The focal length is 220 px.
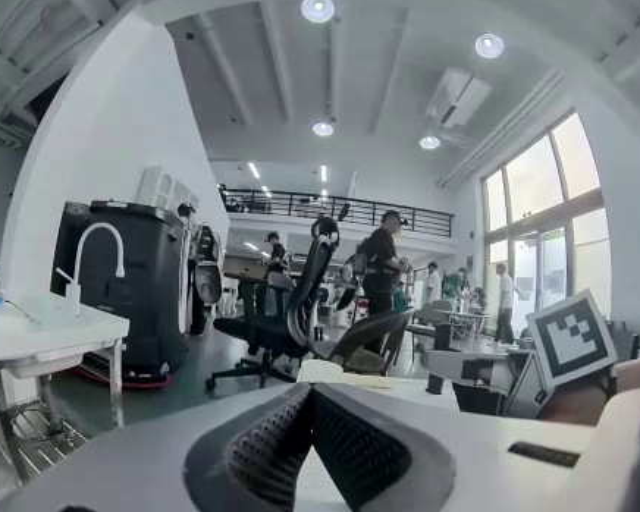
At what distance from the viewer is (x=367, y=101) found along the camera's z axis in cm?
528.8

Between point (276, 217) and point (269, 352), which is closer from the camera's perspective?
point (269, 352)

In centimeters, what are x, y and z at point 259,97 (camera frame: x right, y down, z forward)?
(-164.9, -452.9, 549.6)

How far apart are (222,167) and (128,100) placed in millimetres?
5367

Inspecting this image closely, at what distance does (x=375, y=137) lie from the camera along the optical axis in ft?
20.215

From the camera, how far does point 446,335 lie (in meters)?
0.491

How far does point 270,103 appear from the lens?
5708mm

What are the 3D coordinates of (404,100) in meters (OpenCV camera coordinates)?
(2.137, -3.924, 4.881)

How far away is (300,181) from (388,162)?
2.680 metres

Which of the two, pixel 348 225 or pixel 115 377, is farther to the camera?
pixel 348 225

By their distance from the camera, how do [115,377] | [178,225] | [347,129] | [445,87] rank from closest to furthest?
[115,377]
[178,225]
[445,87]
[347,129]

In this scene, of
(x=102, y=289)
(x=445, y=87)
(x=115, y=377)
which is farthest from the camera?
(x=445, y=87)

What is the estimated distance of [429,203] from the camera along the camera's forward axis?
6239 millimetres

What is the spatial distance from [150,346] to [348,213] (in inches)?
232.05

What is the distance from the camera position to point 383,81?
4.609 meters

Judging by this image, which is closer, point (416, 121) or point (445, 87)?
point (445, 87)

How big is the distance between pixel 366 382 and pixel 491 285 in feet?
18.992

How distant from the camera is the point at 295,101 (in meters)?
5.663

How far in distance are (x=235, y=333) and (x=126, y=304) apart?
60.9 centimetres

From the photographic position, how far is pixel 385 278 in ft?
6.780

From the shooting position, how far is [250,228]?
615.2 centimetres

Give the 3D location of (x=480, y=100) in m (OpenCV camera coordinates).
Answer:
(3.406, -3.336, 3.682)

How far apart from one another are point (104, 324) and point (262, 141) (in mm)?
6859
